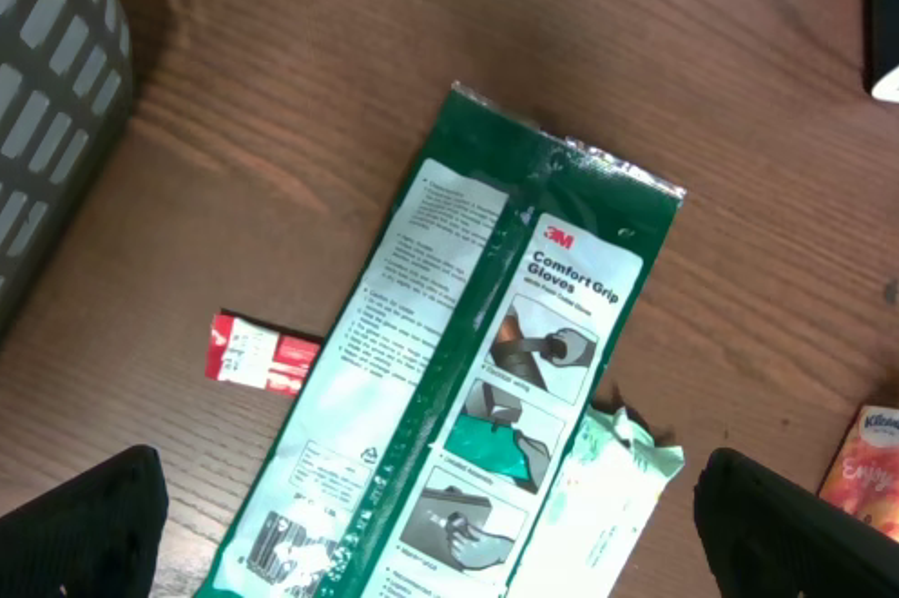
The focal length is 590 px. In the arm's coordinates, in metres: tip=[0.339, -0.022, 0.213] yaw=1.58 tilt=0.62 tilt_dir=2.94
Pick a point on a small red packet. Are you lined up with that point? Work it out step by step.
Small red packet: at (263, 354)
Going straight down, the gripper lands at: (364, 401)
Error right in the picture ~ -0.051 m
Error up in the picture ~ 0.022 m
Picture right, in the arm's axes = (cos(yaw), sin(yaw)) = (cos(1.58), sin(1.58)) = (-0.009, 1.000)
Picture up, in the arm's axes = (-sin(yaw), cos(yaw)) = (-1.000, -0.009)
Move = error right * picture right + error up * picture up = -0.051 * (-0.009, 1.000) + 0.022 * (-1.000, -0.009) = (-0.022, -0.051) m
Target = tip + move = (0.339, -0.022) + (-0.022, -0.051) = (0.317, -0.073) m
Distance to move = sqrt((-0.022)**2 + (-0.051)**2) = 0.056 m
Lined up (within 0.02 m)? 0.056 >= 0.02, so no
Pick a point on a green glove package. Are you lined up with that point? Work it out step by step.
Green glove package: at (396, 508)
Going straight down, the gripper lands at: (364, 401)
Error right in the picture ~ 0.017 m
Error up in the picture ~ -0.051 m
Picture right, in the arm's axes = (cos(yaw), sin(yaw)) = (cos(1.58), sin(1.58)) = (-0.009, 1.000)
Picture up, in the arm's axes = (-sin(yaw), cos(yaw)) = (-1.000, -0.009)
Move = error right * picture right + error up * picture up = 0.017 * (-0.009, 1.000) + (-0.051) * (-1.000, -0.009) = (0.051, 0.017) m
Target = tip + move = (0.339, -0.022) + (0.051, 0.017) = (0.390, -0.005) m
Distance to move = sqrt(0.051**2 + 0.017**2) = 0.054 m
Lined up (within 0.02 m)? 0.054 >= 0.02, so no
